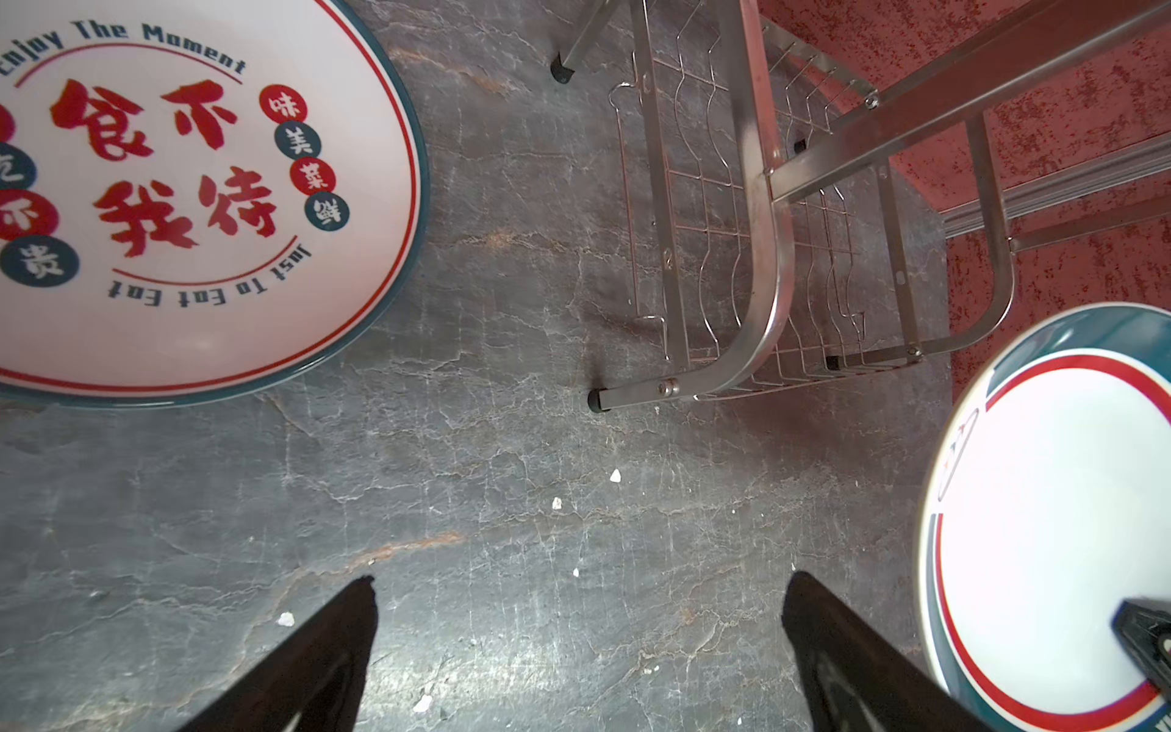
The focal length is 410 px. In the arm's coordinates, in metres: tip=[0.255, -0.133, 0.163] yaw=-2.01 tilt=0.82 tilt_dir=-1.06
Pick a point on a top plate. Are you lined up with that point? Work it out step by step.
Top plate: at (213, 156)
Spot straight below the gripper: (431, 505)
Gap right in the picture ≈ -0.104 m
Gap up in the picture ≈ 0.148 m
Picture right, in the arm's axes = (cos(yaw), sin(yaw)) = (cos(-2.01), sin(-2.01)) = (-0.425, -0.905)
Picture up, in the arm's axes = (-sin(yaw), cos(yaw)) = (0.905, -0.425)
Move = gap right · picture right + gap up · picture up = -0.104 · (-0.425, -0.905) + 0.148 · (0.905, -0.425) = (0.178, 0.031) m
New position = tip + move = (0.255, -0.133) + (0.178, 0.031) = (0.433, -0.102) m
Distance to move = √(0.178² + 0.031²) = 0.181 m
Lined up (within 0.02 m)? 0.181 ≥ 0.02, so no
